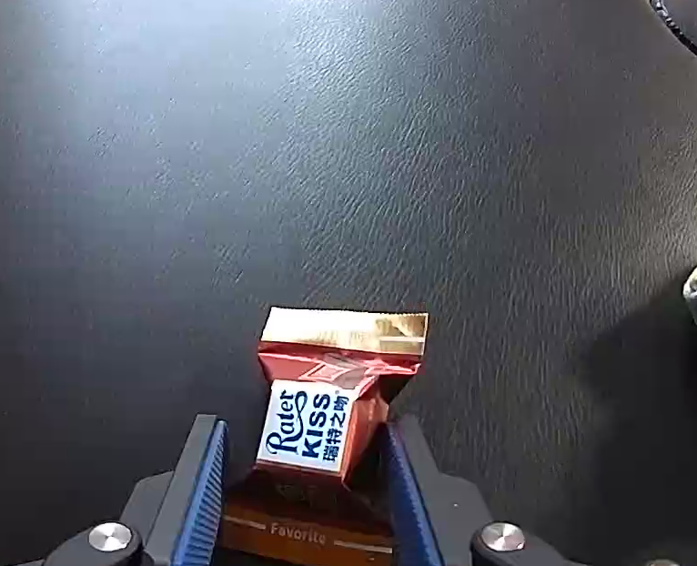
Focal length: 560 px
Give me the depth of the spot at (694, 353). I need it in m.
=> 0.159 m
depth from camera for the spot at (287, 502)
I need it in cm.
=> 11.5 cm
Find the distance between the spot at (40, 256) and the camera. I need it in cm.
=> 14.4 cm
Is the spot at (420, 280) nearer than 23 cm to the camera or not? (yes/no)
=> Yes
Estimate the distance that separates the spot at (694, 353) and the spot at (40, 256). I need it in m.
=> 0.207 m
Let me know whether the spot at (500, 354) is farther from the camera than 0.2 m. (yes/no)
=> No
